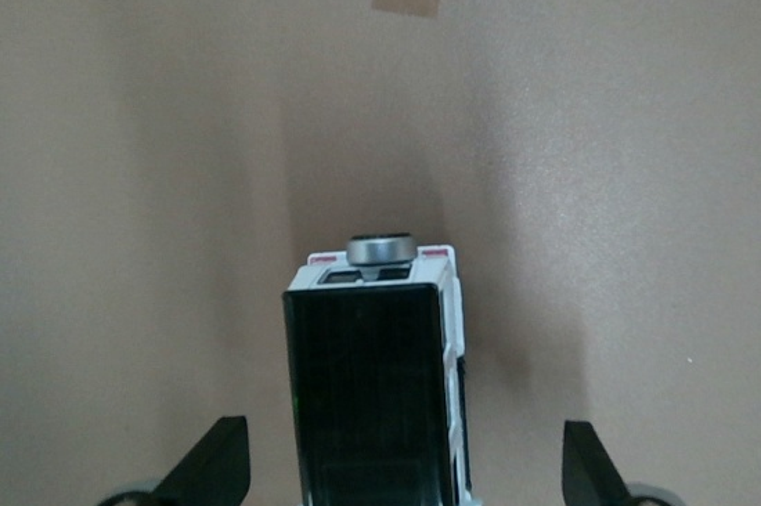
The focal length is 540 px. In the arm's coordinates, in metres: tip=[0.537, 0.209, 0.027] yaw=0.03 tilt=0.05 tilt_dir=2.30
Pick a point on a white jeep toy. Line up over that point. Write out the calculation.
White jeep toy: pixel (377, 405)
Where the gripper would land: (410, 434)
Offset right in the picture ≈ -0.006 m
Offset up in the picture ≈ 0.018 m
Picture right, in the arm's axes = (cos(yaw), sin(yaw)) = (cos(0.03), sin(0.03)) = (1.000, 0.030)
Picture up, in the arm's axes = (-sin(yaw), cos(yaw)) = (-0.030, 1.000)
Move = offset right × picture right + offset up × picture up = -0.006 × (1.000, 0.030) + 0.018 × (-0.030, 1.000) = (-0.007, 0.018) m
New position = tip + move = (0.537, 0.209) + (-0.007, 0.018) = (0.530, 0.227) m
Length of the move = √((-0.007)² + 0.018²) = 0.019 m
Lined up before moving (within 0.02 m)? 0.019 < 0.02, so yes
